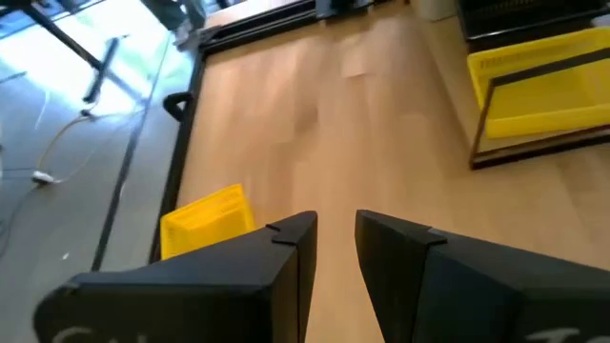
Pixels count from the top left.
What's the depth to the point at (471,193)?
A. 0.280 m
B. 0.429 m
B.
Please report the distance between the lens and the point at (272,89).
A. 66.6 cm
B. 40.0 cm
A.
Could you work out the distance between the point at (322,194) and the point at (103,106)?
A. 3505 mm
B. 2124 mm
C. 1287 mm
B.
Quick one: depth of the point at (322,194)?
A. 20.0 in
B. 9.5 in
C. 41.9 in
A.
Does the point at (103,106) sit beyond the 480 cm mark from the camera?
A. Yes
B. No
B.
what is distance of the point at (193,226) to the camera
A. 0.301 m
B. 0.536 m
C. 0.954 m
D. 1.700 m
B.
